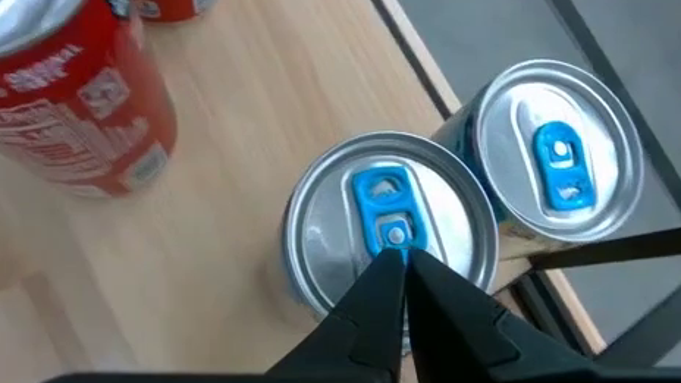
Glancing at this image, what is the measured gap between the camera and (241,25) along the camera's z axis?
0.857ft

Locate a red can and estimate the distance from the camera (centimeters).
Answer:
(34, 66), 12.0 centimeters

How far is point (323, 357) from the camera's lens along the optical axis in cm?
6.2

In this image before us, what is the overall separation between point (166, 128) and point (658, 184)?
5.040 ft

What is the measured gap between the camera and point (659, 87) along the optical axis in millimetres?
1446

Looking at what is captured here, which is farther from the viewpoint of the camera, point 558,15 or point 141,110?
point 558,15

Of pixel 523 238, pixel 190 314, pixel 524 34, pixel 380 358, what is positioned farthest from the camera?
pixel 524 34

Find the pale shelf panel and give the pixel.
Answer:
(78,285)

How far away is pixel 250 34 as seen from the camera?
26.1 cm

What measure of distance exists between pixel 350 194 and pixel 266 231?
0.435 feet

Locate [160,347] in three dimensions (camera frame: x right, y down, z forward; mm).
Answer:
(-81, 70, 218)

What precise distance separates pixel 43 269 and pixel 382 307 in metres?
0.24

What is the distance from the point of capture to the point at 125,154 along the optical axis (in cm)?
18.7

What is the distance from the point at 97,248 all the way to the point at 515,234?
7.35 inches

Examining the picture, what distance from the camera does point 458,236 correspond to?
114 mm

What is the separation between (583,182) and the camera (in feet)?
0.40

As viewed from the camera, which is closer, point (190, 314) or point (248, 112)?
point (190, 314)

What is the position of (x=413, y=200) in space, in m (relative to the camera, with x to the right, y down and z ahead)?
(0.017, 0.002, 0.112)

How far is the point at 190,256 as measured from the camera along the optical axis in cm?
23.0
